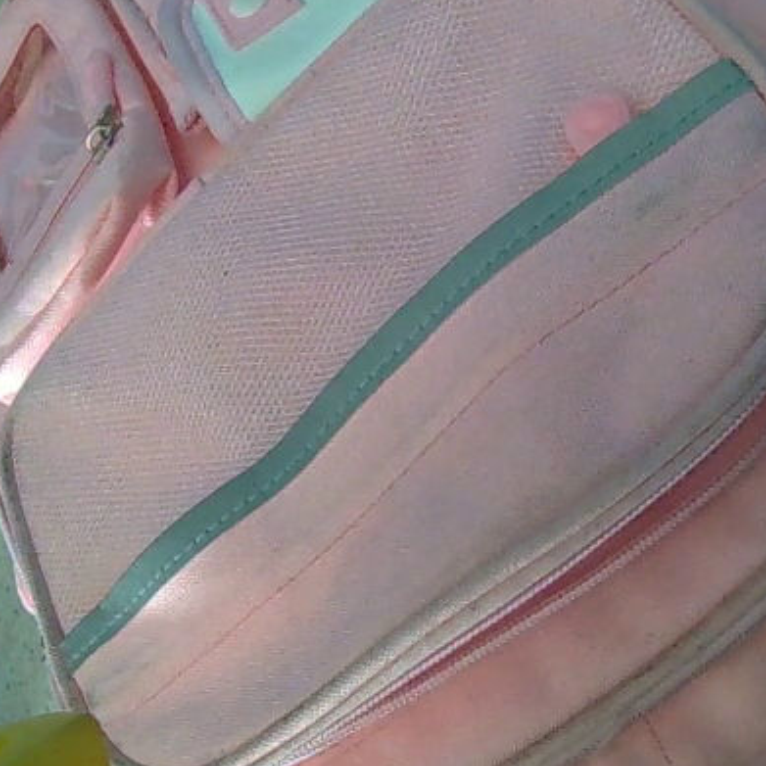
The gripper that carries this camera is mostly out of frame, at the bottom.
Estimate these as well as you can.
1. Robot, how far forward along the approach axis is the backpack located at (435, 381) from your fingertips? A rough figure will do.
about 9 centimetres
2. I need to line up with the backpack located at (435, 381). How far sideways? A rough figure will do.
1 centimetre to the left
